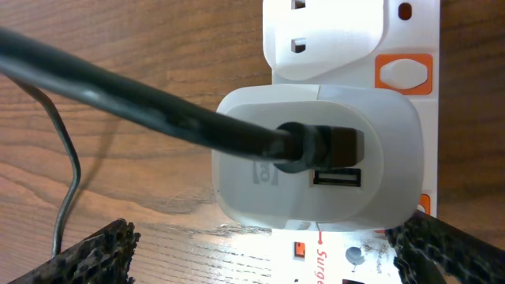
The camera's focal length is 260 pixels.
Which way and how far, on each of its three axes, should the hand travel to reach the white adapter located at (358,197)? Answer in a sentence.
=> For the tool tip to get to the white adapter located at (358,197), move it 1.2 inches right, 1.0 inches up and 0.5 inches back.
